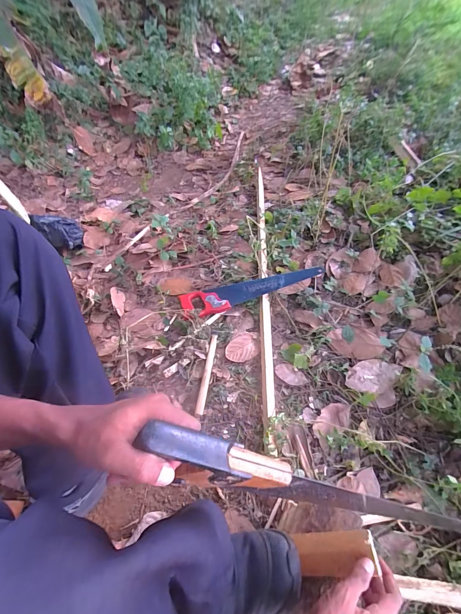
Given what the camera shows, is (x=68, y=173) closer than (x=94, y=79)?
Yes

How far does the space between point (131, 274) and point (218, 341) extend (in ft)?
1.308

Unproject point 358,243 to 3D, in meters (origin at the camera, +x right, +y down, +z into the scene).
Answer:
(0.422, -0.205, 0.964)

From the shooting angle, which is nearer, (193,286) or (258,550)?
(258,550)

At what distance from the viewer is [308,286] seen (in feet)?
2.888

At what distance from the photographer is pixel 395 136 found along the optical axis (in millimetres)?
1284

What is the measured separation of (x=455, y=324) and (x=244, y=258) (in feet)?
1.954

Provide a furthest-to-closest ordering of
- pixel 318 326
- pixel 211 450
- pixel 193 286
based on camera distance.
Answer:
pixel 193 286
pixel 318 326
pixel 211 450

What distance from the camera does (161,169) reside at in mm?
1436

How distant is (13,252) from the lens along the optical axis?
1.314ft

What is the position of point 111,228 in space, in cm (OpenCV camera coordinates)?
(-43.6, -28.5, 109.7)

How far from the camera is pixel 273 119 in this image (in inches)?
68.67

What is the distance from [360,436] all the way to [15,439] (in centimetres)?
55.3

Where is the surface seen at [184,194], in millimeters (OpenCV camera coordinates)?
(-195, -476, 1277)

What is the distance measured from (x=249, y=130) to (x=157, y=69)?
2.016 ft

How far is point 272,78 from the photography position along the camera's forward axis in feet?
6.949

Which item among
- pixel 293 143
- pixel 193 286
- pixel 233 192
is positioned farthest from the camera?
pixel 293 143

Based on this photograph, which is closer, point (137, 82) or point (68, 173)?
point (68, 173)

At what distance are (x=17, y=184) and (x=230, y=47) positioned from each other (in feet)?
6.361

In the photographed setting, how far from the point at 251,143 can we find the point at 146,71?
69.9 centimetres

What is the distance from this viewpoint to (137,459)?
8.93 inches

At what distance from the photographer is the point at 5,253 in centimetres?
39.2

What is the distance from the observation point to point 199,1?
6.858 ft
